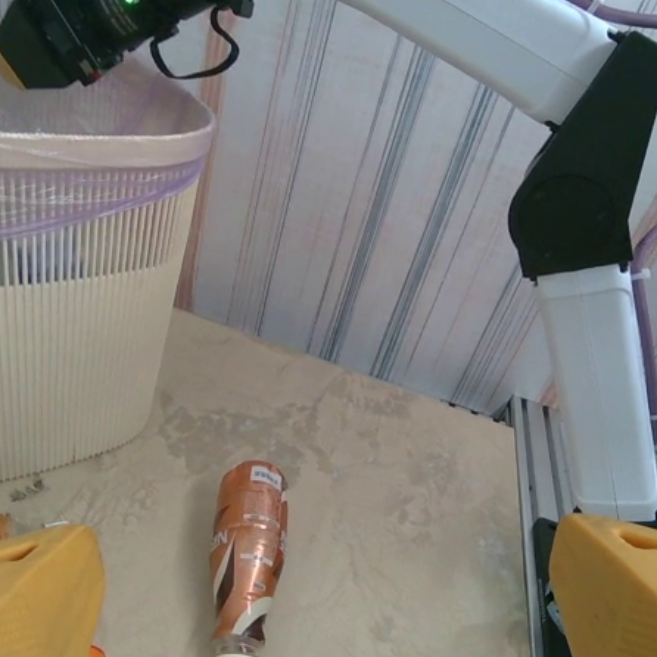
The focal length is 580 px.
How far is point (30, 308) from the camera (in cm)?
37.6
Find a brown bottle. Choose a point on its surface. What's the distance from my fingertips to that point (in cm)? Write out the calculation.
Where the fingertips would meet: at (321, 543), depth: about 9.4 cm
Brown bottle: at (251, 550), depth: about 41.9 cm
Forward = object depth - fingertip depth = 41.9 - 9.4 = 32.5 cm
Right of the fingertips: about -4.9 cm
Down from the fingertips: about 12.4 cm
Total distance = sqrt(forward^2 + right^2 + down^2) = sqrt(32.5^2 + (-4.9)^2 + 12.4^2) = 35.1 cm
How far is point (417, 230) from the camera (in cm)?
69.0
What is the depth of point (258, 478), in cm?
46.1
